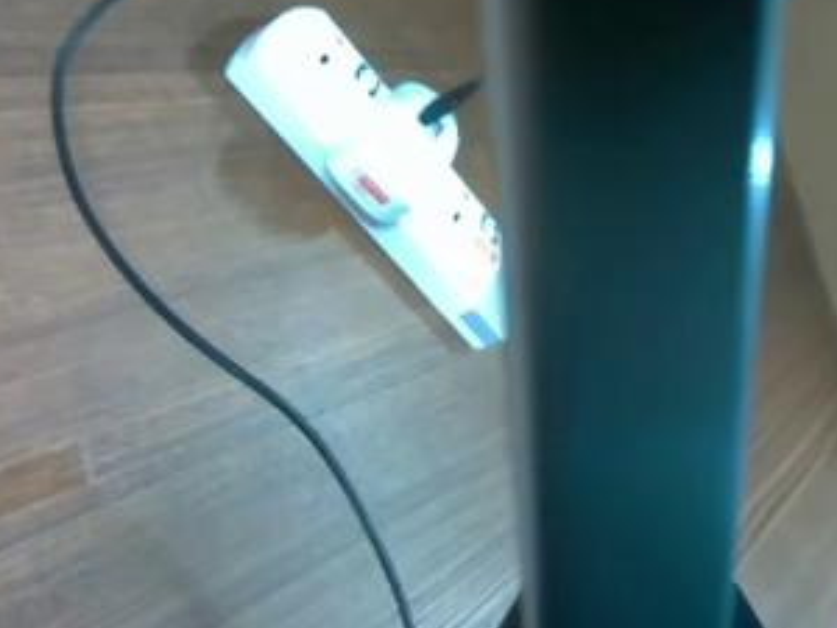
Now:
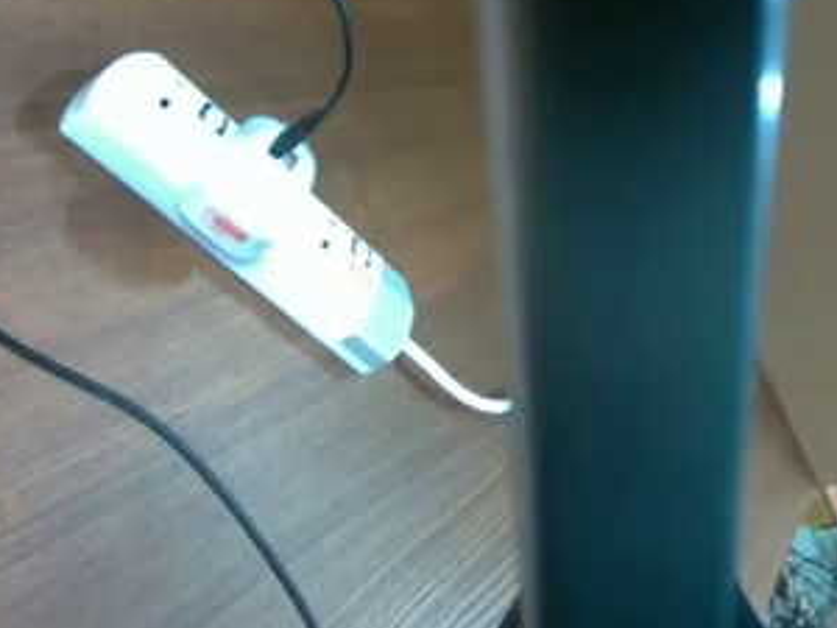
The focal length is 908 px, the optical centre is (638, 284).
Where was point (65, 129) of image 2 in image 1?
[230, 74]
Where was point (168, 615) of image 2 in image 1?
[270, 561]
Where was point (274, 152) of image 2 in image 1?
[423, 119]
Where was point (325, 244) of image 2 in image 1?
[456, 216]
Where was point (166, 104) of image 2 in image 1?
[325, 61]
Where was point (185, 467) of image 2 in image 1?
[301, 418]
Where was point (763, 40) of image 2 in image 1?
on the gripper
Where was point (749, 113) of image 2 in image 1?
on the gripper
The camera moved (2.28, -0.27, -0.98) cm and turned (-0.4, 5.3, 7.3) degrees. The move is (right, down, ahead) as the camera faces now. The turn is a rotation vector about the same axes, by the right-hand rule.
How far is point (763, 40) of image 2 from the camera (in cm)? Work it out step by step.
In image 1: it moves with the camera, so can't triangulate
Depth: about 4.3 cm
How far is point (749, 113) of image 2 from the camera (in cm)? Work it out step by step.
In image 1: it moves with the camera, so can't triangulate
Depth: about 4.4 cm
